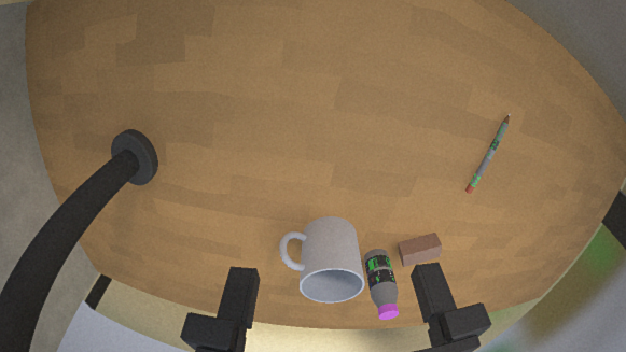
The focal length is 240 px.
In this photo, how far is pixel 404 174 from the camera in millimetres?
314

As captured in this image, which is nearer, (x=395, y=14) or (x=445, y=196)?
(x=395, y=14)

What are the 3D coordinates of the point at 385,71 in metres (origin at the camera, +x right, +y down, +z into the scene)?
(0.082, -0.120, 0.246)

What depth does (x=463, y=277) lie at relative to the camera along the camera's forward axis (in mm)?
454

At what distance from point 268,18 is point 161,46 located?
0.143 meters

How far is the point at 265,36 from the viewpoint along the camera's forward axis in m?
0.228

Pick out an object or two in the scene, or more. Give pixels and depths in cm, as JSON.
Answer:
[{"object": "mug", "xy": [327, 253], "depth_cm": 29.0}, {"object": "bottle", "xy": [381, 283], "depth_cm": 32.7}, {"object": "block", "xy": [419, 249], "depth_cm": 35.3}, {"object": "marker", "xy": [488, 155], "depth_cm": 28.5}]

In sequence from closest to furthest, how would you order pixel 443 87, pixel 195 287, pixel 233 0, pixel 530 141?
pixel 233 0 < pixel 443 87 < pixel 530 141 < pixel 195 287

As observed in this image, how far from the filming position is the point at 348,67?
24.5cm

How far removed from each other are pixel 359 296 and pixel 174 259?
16.13 inches

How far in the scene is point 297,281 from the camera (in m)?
0.441

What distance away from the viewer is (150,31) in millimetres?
214

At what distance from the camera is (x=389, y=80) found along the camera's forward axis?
25.1 cm

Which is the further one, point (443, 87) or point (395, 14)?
point (443, 87)

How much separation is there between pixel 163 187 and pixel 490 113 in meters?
0.509

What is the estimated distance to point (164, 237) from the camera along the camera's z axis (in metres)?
0.393

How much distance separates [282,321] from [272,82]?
0.568m

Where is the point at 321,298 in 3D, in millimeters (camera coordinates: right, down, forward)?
(12, 178, 313)
